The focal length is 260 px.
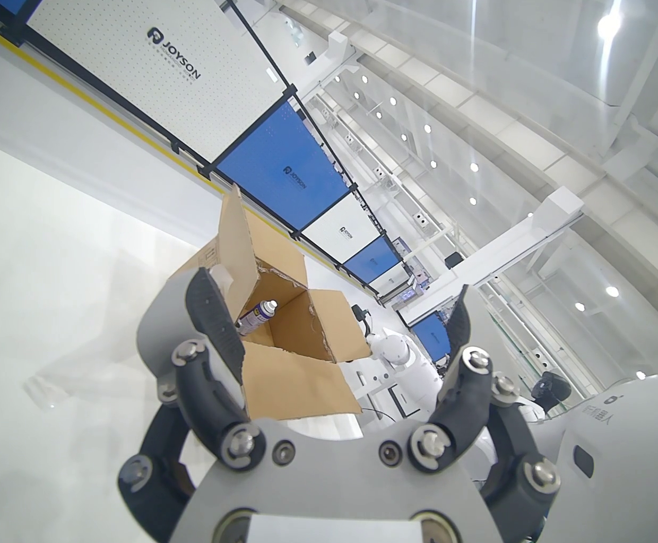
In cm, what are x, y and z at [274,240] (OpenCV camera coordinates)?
(-14.3, -8.3, 67.5)

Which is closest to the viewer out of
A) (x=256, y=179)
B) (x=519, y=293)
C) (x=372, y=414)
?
(x=372, y=414)

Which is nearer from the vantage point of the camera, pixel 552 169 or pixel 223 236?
pixel 223 236

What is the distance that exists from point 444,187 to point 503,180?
6.115 ft

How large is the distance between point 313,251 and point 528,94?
785.4 centimetres

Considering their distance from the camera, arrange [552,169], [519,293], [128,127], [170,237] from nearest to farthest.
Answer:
[170,237] → [128,127] → [552,169] → [519,293]

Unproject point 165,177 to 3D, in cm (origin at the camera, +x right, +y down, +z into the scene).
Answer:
(-122.3, -70.8, 190.0)

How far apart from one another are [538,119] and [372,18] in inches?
255.42

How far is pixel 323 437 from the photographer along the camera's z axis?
647 mm

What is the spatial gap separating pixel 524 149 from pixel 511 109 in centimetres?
145.8

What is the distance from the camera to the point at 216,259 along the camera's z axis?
0.464m

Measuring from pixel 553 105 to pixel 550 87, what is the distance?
18.80 inches

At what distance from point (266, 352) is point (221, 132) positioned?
2466 millimetres

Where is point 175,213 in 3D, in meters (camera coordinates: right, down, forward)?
(-1.045, -0.395, 1.733)

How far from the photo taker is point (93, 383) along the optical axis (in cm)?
32.6

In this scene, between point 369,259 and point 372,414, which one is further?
point 369,259

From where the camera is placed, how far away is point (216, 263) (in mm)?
458

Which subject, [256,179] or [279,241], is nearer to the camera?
[279,241]

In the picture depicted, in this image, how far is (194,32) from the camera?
168.0cm

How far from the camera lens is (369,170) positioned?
8.862 meters

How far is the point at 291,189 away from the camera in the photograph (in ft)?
10.003

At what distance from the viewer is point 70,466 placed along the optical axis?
257mm

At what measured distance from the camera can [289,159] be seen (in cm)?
275.3
